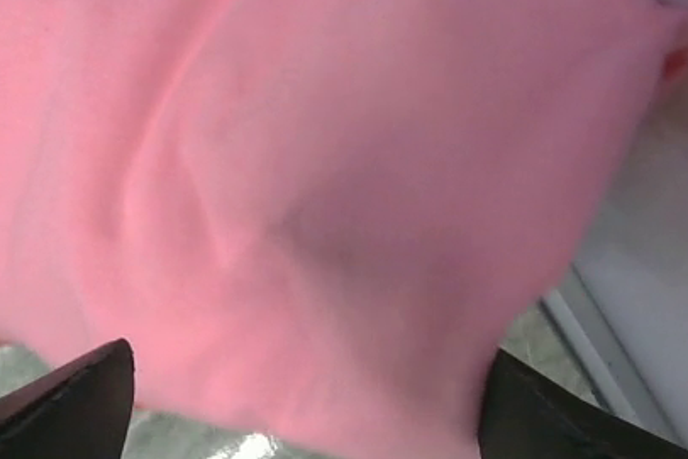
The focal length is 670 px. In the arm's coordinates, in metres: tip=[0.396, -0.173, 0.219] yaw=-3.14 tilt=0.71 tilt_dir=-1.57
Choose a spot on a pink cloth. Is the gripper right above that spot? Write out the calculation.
Pink cloth: at (297, 127)
Going straight down, the gripper lands at: (301, 349)
Error right in the image ≈ -0.002 m
Error up in the image ≈ 0.052 m
Image right, in the arm's axes = (cos(yaw), sin(yaw)) = (cos(-3.14), sin(-3.14)) = (-1.000, -0.002)
Image up, in the arm's axes = (-sin(yaw), cos(yaw)) = (0.002, -1.000)
Move = error right × image right + error up × image up = -0.002 × (-1.000, -0.002) + 0.052 × (0.002, -1.000) = (0.002, -0.052) m
Goal = tip + move = (0.396, -0.173) + (0.002, -0.052) = (0.398, -0.225) m
Length of the move = √(0.002² + (-0.052)²) = 0.052 m
Lined up (within 0.02 m)? 0.052 ≥ 0.02, so no
